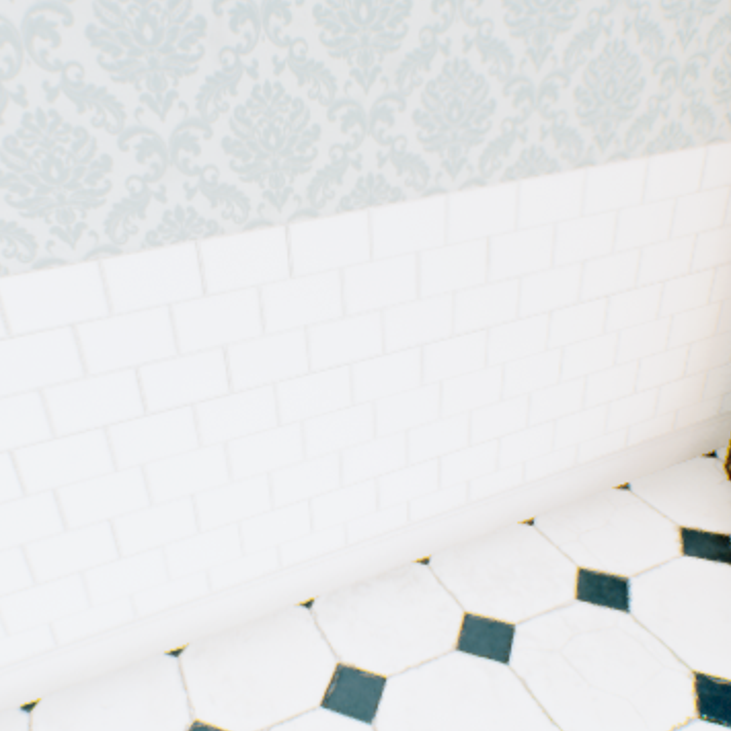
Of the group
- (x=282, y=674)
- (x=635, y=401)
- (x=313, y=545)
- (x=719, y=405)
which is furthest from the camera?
(x=719, y=405)

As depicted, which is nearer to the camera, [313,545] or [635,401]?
[313,545]

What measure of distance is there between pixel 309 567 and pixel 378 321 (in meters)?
0.79

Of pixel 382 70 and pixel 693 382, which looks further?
pixel 693 382

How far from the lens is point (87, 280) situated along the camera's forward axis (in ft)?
4.45

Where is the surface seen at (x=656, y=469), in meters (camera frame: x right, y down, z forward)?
(1.04, 0.38, 2.57)

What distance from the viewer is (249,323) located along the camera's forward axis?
158cm

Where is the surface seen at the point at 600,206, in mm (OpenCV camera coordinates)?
(644, -448, 1944)

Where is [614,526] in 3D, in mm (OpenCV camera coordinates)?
(811, 536, 2318)

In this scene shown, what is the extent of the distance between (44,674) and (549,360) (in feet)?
5.62

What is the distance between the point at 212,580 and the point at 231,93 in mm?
1297

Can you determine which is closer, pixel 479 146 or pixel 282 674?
pixel 479 146

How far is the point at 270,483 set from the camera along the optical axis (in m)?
1.80

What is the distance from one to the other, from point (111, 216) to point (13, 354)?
0.37 meters

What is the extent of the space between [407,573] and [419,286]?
37.2 inches

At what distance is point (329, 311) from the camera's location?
65.8 inches

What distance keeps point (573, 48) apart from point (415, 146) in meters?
0.48

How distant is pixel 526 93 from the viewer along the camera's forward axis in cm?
168

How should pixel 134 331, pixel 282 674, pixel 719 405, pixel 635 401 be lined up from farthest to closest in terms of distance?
pixel 719 405, pixel 635 401, pixel 282 674, pixel 134 331

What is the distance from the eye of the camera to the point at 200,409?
1.61 meters

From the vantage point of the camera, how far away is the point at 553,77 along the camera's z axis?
1699 millimetres

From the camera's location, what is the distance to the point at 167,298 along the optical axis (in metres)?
1.46

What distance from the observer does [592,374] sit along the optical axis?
2.22 metres
